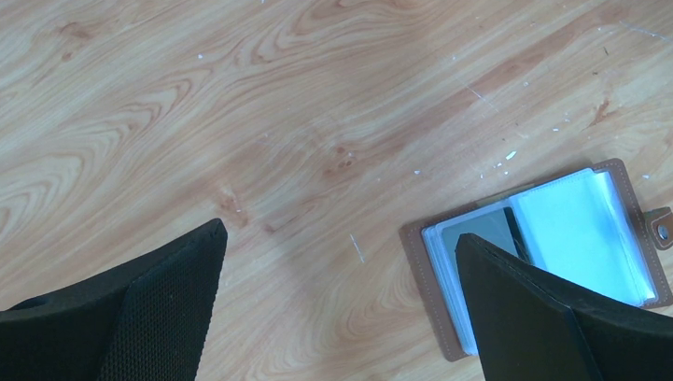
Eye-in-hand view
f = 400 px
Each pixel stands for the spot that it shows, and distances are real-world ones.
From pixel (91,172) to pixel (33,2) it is 139mm.
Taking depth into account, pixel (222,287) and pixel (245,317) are 29mm apart.
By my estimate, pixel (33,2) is 307mm from the camera.
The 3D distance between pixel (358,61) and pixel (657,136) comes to 228mm.
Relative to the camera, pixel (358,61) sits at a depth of 299mm.
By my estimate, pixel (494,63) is 296mm from the camera.
